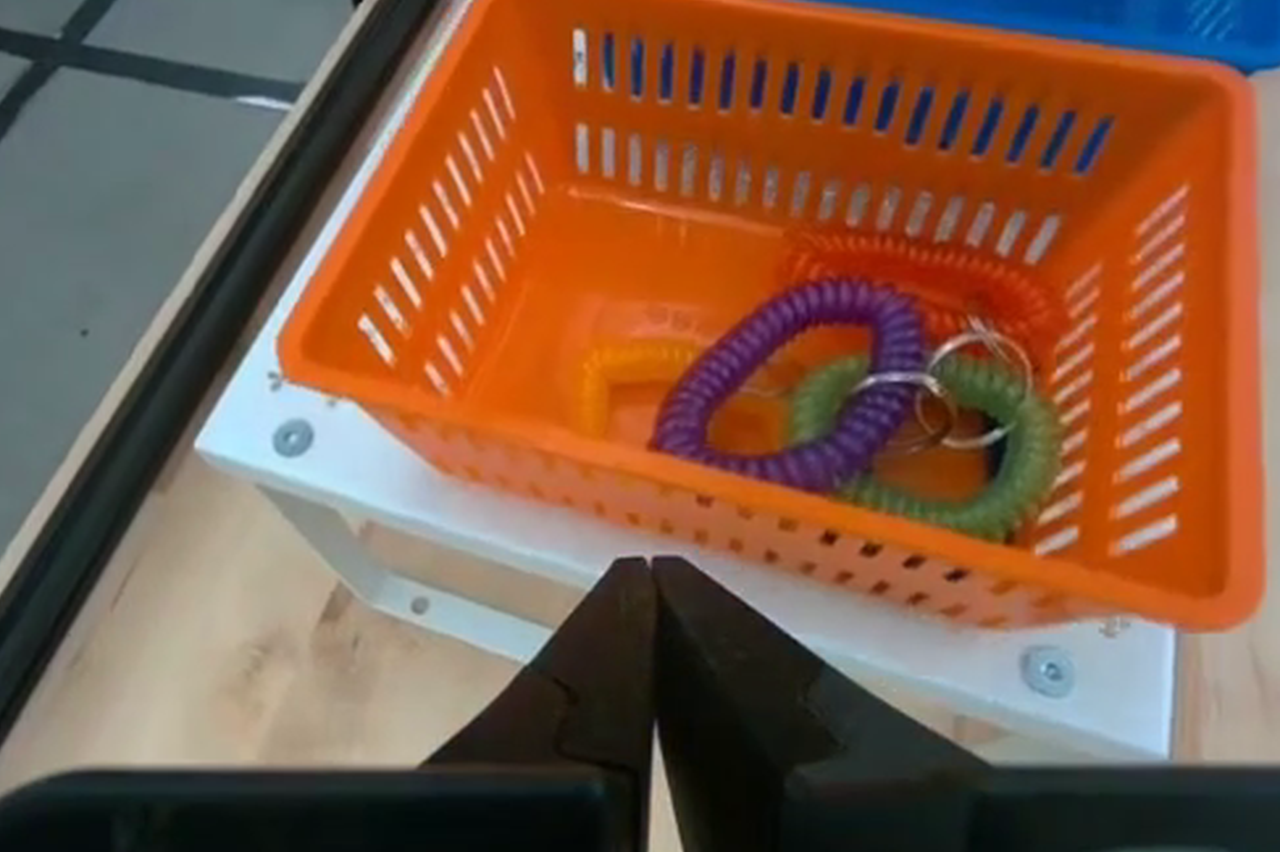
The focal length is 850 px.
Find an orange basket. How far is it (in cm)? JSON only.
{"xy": [658, 122], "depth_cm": 20.6}
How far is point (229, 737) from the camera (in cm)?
30.9
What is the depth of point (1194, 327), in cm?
14.5
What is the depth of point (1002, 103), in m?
0.173
